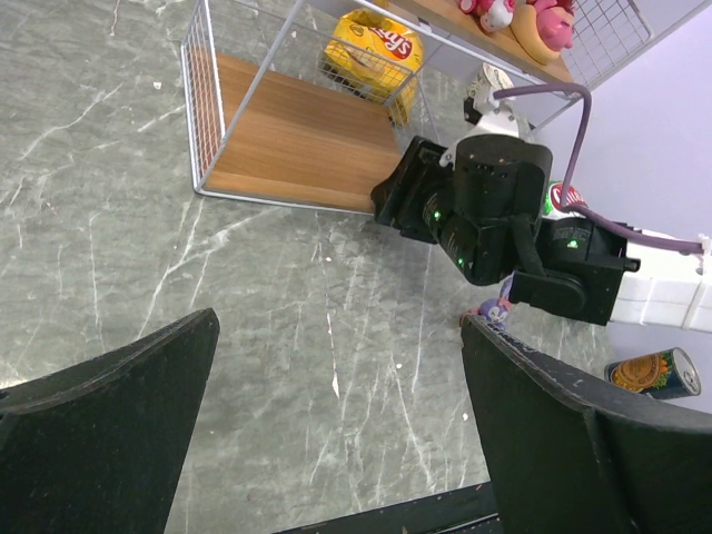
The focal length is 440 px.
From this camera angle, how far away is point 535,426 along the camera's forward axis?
3.40 inches

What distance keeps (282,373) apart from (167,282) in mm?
131

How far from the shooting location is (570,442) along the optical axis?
73mm

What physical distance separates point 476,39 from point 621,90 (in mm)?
717

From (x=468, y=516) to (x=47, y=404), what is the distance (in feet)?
1.60

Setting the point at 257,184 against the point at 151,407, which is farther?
the point at 257,184

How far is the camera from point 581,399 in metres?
0.08

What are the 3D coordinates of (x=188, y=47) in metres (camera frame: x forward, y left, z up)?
(0.492, 0.189, 0.254)

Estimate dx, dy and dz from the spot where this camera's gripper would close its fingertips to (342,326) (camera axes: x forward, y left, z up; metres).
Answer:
(0.315, 0.007, -0.043)

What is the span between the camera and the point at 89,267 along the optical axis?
0.35 m

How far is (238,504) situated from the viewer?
0.34 metres

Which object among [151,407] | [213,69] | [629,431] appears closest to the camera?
[629,431]

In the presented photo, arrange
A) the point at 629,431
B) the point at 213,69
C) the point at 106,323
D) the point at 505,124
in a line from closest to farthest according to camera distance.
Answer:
the point at 629,431 < the point at 106,323 < the point at 505,124 < the point at 213,69

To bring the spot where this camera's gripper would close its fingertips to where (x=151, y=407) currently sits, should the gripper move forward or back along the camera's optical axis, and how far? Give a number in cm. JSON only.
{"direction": "back", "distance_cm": 4.6}

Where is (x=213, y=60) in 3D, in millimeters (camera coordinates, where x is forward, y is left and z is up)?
(402, 132, 195)

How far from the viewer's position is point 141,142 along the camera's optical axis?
1.372 ft

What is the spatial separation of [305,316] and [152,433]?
1.113ft

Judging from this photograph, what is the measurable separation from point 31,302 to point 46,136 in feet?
0.50

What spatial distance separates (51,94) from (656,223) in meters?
0.92

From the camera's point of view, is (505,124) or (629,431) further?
(505,124)

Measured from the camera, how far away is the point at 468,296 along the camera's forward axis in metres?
0.60

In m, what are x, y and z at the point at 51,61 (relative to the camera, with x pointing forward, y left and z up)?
(0.400, 0.281, 0.193)

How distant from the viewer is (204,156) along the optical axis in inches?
17.18

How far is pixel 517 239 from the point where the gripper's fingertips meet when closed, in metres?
0.24

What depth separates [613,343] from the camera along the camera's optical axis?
0.79m

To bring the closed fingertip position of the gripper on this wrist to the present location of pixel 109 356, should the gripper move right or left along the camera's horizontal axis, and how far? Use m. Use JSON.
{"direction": "left", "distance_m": 0.051}

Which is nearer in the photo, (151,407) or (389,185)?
(151,407)
